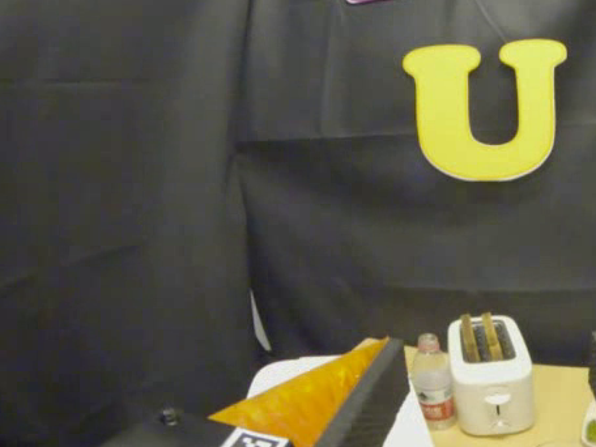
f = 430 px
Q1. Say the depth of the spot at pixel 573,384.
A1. ~26.5 inches.

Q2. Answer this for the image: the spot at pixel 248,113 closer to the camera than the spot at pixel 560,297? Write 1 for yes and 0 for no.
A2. 0

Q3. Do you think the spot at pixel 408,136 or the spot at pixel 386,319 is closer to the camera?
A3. The spot at pixel 408,136.

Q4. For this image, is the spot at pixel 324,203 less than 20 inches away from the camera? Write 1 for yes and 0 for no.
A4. 0

